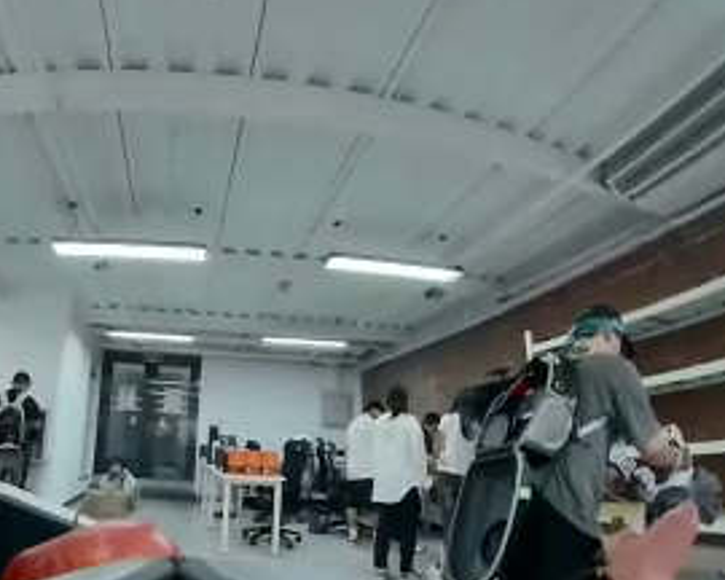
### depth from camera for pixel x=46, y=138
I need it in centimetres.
~185.4 centimetres

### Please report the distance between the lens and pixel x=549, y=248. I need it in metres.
~3.789 metres

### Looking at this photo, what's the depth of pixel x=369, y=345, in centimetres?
~497.3 centimetres

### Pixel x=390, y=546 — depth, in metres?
~3.089 metres

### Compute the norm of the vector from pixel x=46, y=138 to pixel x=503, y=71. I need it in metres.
~2.476 metres

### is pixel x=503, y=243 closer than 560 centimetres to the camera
yes

